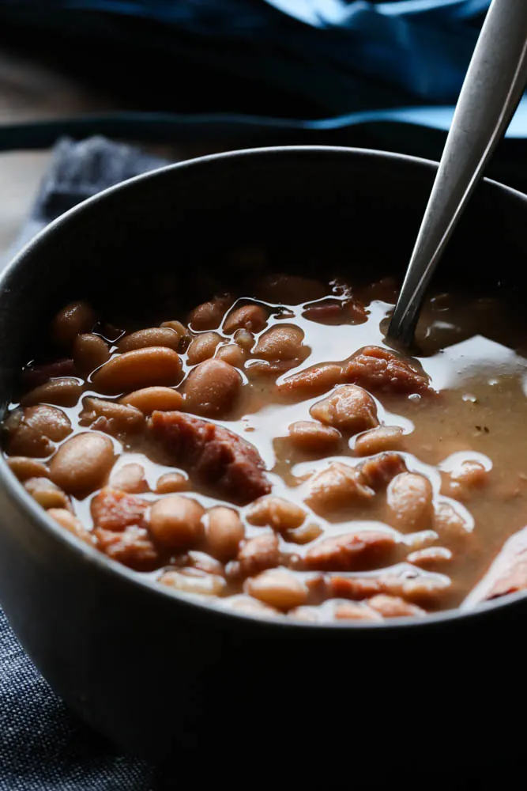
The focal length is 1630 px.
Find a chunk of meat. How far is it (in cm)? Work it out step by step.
Position in the image: (212, 454)
Edges: (152, 416), (269, 490)
Apparent span = sqrt((269 - 152)^2 + (490 - 416)^2) = 138 px
Actual span ≈ 2.9 cm
Distance from the camera = focal length * actual span / apparent span = 1630 * 2.9 / 138 = 34.3 cm
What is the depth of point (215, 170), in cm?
39.2
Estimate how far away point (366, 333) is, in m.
0.387
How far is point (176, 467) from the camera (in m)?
0.346
